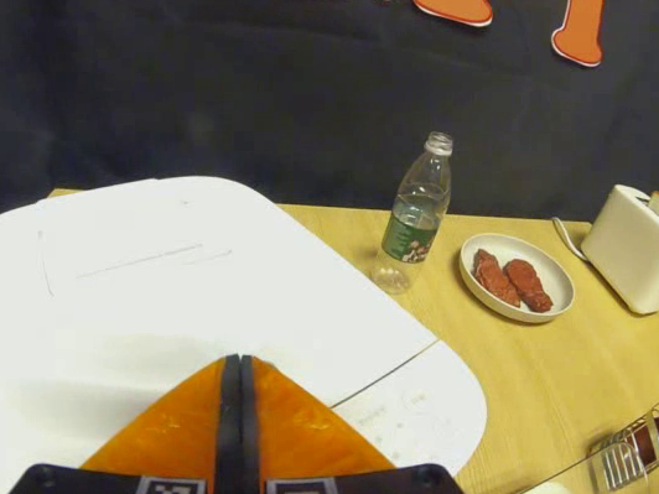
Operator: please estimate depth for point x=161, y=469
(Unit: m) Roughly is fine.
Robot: 0.08 m
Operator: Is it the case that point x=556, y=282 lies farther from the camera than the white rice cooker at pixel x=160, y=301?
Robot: yes
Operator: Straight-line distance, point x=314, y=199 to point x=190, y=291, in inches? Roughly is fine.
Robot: 21 in
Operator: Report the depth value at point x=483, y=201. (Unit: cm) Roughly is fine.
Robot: 75 cm
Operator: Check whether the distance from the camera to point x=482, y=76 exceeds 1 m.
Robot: no
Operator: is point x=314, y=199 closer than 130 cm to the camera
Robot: yes
